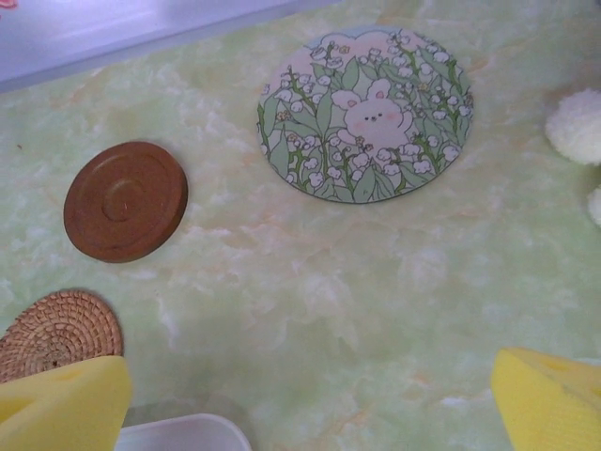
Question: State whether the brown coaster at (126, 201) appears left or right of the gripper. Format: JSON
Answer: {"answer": "left"}

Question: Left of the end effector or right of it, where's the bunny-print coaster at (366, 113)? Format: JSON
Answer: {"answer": "right"}

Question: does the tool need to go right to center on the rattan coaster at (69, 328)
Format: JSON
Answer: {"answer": false}

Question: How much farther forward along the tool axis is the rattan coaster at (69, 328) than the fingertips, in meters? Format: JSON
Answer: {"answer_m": 0.153}

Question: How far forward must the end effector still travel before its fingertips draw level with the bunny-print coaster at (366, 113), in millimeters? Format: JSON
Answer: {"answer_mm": 252}

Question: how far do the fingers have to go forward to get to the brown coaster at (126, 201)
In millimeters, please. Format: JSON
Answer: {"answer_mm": 222}

